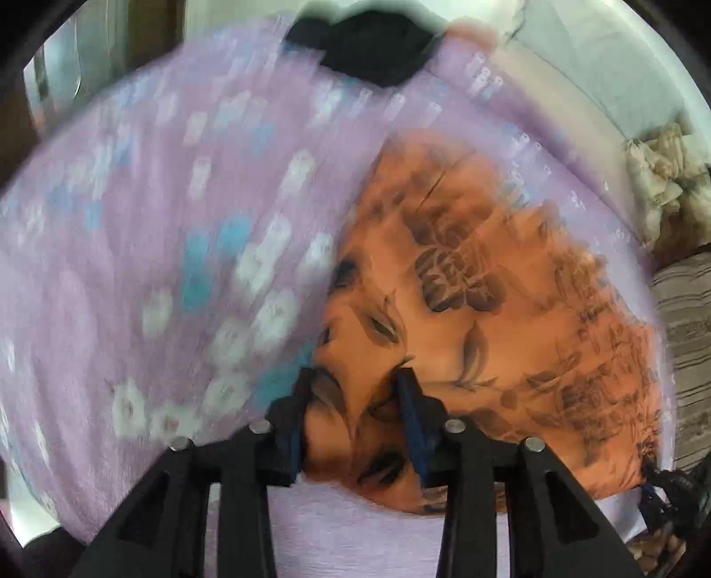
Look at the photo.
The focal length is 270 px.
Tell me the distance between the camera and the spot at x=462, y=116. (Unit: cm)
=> 32.5 centimeters.
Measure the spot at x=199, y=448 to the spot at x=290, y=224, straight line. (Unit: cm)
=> 13.1 centimeters.
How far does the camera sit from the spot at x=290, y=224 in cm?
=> 15.7 centimeters.
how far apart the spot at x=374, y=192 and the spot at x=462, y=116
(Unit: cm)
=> 31.5 centimeters.
